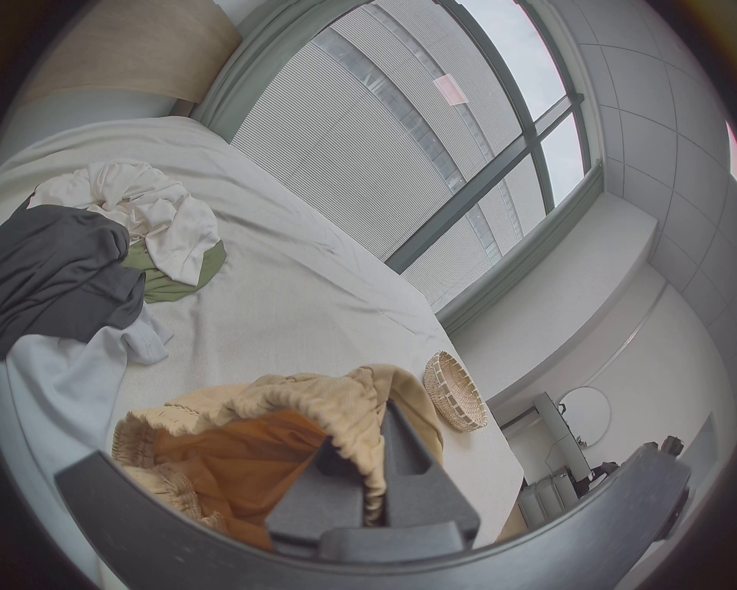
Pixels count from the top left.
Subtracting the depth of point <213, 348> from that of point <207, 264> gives 2.2 inches.
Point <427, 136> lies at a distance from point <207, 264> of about 53.2 inches.
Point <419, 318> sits 39.8 inches from the camera.
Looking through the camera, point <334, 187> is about 42.7 inches away.
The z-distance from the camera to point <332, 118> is 33.0 inches.
